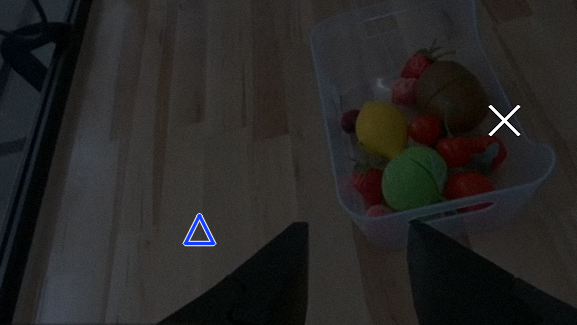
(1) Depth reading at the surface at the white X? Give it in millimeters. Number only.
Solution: 348
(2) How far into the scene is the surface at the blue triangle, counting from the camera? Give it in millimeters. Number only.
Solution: 386
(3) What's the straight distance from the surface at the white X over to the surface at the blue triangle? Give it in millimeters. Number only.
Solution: 286
